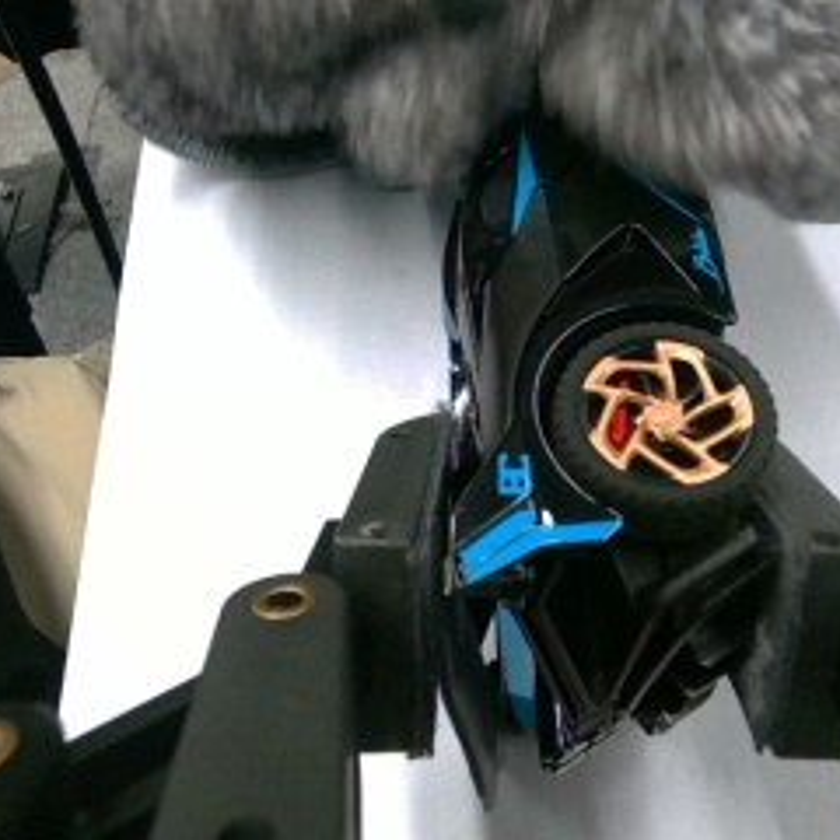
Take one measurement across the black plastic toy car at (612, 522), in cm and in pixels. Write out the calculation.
Actual span ≈ 6.7 cm
Endpoints: (608, 161), (615, 725)
Span in the image = √((615 - 608)² + (725 - 161)²) = 564 px
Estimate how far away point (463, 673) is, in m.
0.083
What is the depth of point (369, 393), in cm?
16.1
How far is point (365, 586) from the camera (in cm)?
6.6
